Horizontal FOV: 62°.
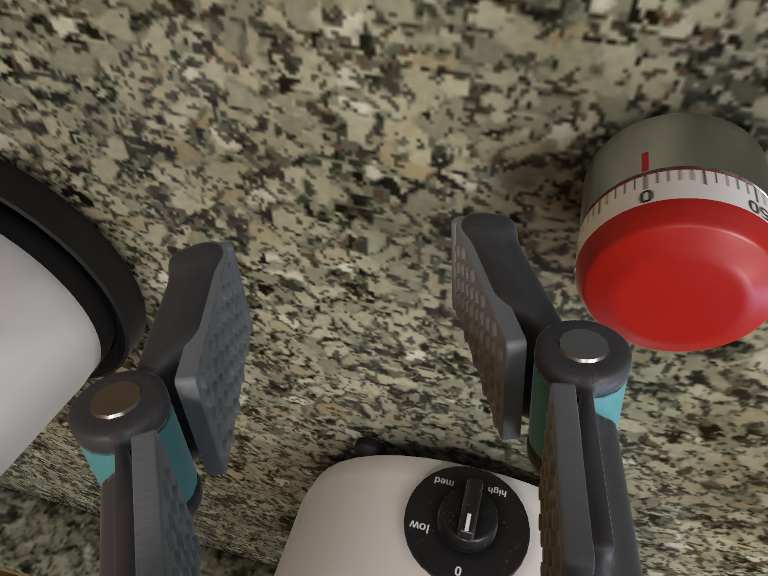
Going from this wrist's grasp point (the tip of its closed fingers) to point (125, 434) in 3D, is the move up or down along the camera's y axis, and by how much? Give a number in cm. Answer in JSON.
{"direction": "down", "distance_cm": 1.7}

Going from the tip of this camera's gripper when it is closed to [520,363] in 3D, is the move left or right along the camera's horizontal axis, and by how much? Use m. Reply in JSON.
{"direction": "right", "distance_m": 0.030}

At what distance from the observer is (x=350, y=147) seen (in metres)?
0.266

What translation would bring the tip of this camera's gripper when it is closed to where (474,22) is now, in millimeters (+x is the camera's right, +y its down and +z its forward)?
(37, -93, 79)

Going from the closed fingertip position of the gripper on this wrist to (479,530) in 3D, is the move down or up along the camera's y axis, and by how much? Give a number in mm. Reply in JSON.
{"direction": "down", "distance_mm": 128}

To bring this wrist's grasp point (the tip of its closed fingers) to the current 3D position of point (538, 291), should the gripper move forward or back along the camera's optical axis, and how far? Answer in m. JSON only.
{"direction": "back", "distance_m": 0.019}

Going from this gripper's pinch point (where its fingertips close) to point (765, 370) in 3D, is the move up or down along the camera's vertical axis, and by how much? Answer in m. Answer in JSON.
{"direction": "down", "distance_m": 0.033}

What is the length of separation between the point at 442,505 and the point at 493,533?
31mm

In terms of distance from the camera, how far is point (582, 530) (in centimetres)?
7.7

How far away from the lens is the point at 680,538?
1.374 ft

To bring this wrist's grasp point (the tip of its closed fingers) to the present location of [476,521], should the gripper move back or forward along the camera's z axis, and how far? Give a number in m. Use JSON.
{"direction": "forward", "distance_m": 0.209}

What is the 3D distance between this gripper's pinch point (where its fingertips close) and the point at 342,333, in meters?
0.224

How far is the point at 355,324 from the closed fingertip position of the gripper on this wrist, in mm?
214

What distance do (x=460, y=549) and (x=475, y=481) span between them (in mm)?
37

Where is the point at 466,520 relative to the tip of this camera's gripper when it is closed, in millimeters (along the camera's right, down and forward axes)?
(51, 119, 206)

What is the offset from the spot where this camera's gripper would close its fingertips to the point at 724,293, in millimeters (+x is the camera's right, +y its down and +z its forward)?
(108, -3, 54)

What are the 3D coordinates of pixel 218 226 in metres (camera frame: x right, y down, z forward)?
(-0.083, -0.031, 0.323)

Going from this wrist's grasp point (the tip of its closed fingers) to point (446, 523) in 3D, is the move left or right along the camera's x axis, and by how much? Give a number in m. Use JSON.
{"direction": "right", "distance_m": 0.041}

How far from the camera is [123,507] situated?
0.084 m

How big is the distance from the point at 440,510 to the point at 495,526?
3.1cm
